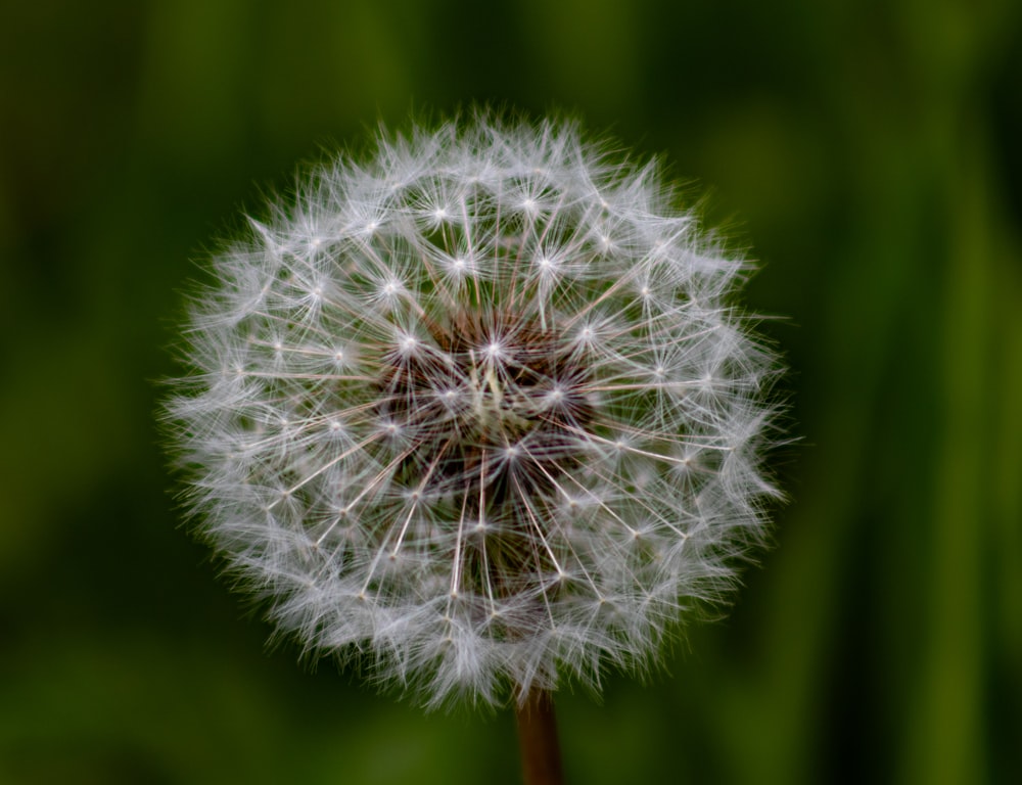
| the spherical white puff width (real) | 1.7 in |
